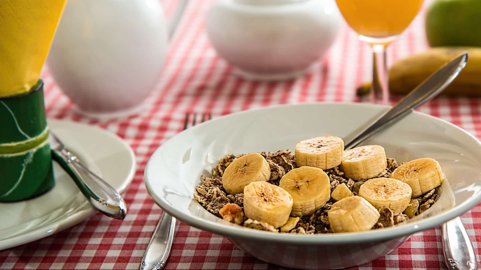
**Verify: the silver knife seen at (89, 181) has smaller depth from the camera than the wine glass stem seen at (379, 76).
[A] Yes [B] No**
A

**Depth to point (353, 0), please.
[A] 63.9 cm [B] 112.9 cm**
A

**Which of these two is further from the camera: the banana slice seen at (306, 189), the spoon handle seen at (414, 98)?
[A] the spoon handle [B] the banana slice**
A

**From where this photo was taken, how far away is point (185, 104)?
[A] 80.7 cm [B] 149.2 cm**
A

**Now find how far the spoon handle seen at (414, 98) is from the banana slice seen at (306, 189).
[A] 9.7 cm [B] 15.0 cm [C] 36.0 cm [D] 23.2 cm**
B

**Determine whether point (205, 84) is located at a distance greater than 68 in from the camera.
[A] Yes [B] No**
B

